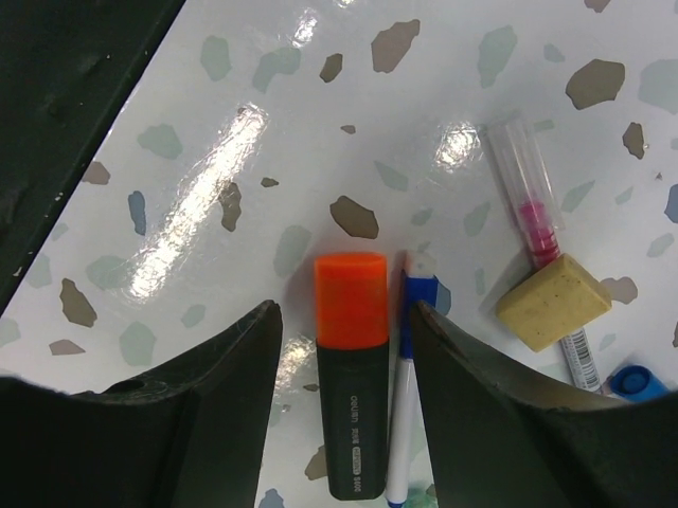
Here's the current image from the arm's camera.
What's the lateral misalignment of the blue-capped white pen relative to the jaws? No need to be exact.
right by 28 mm

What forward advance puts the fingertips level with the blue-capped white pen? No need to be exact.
10 mm

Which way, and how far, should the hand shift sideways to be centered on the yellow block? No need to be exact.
right by 75 mm

